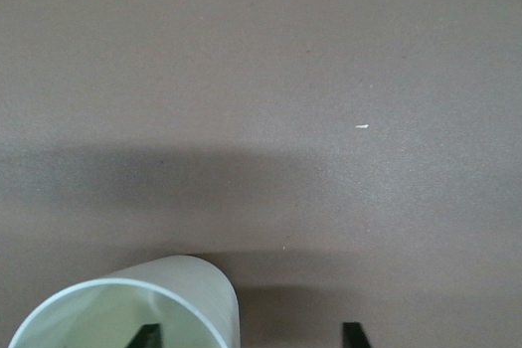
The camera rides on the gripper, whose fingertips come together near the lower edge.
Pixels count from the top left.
The cup @ column 93, row 330 is on the left or the right of the end effector? left
